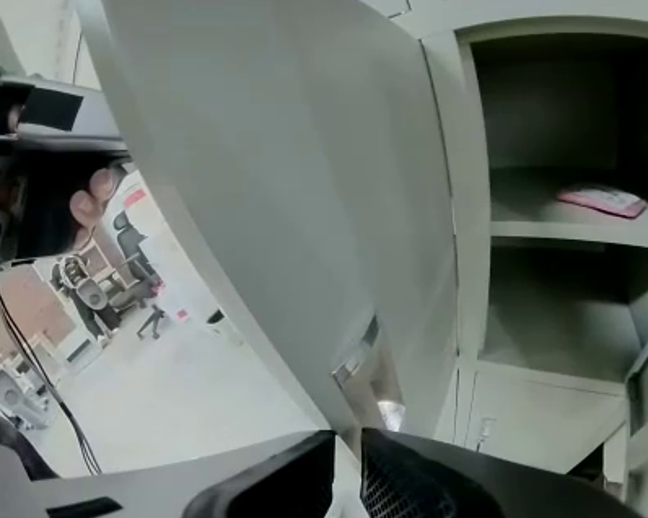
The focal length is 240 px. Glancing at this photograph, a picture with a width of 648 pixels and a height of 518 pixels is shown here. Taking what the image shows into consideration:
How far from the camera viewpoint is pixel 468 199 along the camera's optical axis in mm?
218

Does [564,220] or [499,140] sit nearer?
[564,220]

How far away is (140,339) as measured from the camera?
2224 mm

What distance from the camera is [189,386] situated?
1423 millimetres

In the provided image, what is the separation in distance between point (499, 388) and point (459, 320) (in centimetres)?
16.4

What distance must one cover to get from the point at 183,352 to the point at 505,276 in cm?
212.5

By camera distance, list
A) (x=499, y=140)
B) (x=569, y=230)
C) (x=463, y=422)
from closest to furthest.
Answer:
(x=569, y=230)
(x=463, y=422)
(x=499, y=140)

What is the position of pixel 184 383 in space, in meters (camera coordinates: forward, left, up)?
(1.471, 1.000, -0.826)

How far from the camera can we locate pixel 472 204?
8.56 inches

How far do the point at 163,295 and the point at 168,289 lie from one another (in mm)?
94

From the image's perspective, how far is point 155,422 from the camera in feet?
4.23

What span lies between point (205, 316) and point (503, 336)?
1.63 meters

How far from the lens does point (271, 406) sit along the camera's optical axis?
1.09m

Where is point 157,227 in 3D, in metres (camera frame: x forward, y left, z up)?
(1.440, 1.049, 0.231)

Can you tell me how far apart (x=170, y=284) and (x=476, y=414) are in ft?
5.87

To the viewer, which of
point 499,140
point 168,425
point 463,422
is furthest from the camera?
point 168,425

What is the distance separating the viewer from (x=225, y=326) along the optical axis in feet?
4.70

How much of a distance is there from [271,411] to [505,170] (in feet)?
4.36

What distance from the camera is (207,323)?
59.31 inches

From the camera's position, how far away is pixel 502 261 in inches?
19.90

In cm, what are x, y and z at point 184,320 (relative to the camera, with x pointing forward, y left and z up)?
(182.3, 113.1, -45.3)

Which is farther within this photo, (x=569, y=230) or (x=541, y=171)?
(x=541, y=171)

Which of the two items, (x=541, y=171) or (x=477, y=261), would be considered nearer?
(x=477, y=261)
